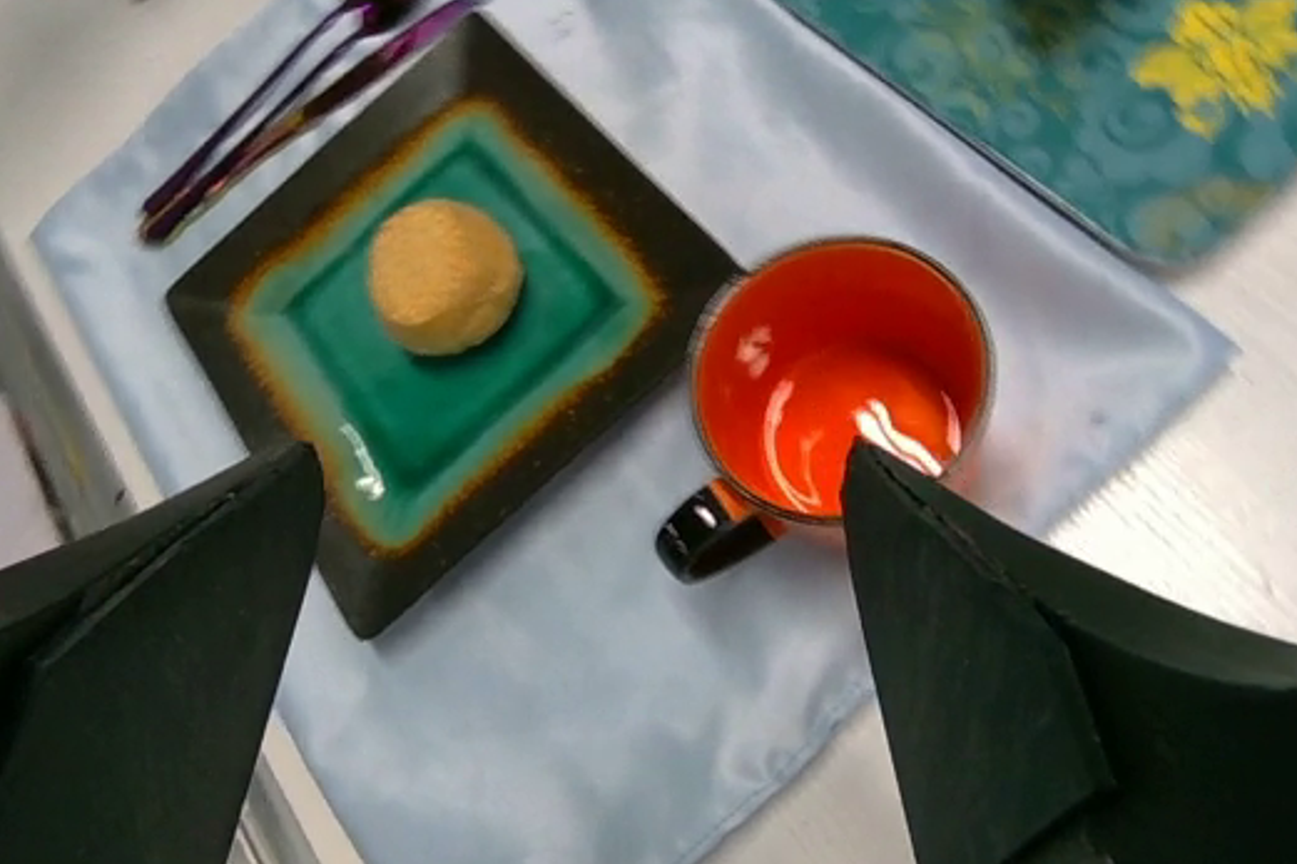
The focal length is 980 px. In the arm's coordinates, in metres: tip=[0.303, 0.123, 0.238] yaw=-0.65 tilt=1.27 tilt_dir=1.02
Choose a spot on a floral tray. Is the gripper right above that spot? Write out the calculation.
Floral tray: pixel (1161, 90)
Spot straight below the gripper: (801, 616)
Error right in the image ≈ 0.147 m
Error up in the image ≈ 0.186 m
Image right, in the arm's axes = (cos(yaw), sin(yaw)) = (cos(-0.65), sin(-0.65)) = (0.796, -0.605)
Image up, in the arm's axes = (-sin(yaw), cos(yaw)) = (0.605, 0.796)
Move = error right * image right + error up * image up = 0.147 * (0.796, -0.605) + 0.186 * (0.605, 0.796) = (0.230, 0.059) m
Goal = tip + move = (0.303, 0.123) + (0.230, 0.059) = (0.533, 0.182) m
Distance to move = sqrt(0.230^2 + 0.059^2) = 0.237 m
Lined up (within 0.02 m)? 0.237 >= 0.02, so no
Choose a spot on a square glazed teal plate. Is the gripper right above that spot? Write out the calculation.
Square glazed teal plate: pixel (436, 446)
Spot straight below the gripper: (801, 616)
Error right in the image ≈ -0.147 m
Error up in the image ≈ 0.073 m
Image right, in the arm's axes = (cos(yaw), sin(yaw)) = (cos(-0.65), sin(-0.65)) = (0.796, -0.605)
Image up, in the arm's axes = (-sin(yaw), cos(yaw)) = (0.605, 0.796)
Move = error right * image right + error up * image up = -0.147 * (0.796, -0.605) + 0.073 * (0.605, 0.796) = (-0.073, 0.147) m
Goal = tip + move = (0.303, 0.123) + (-0.073, 0.147) = (0.230, 0.270) m
Distance to move = sqrt((-0.073)^2 + 0.147^2) = 0.164 m
Lined up (within 0.02 m)? 0.164 >= 0.02, so no
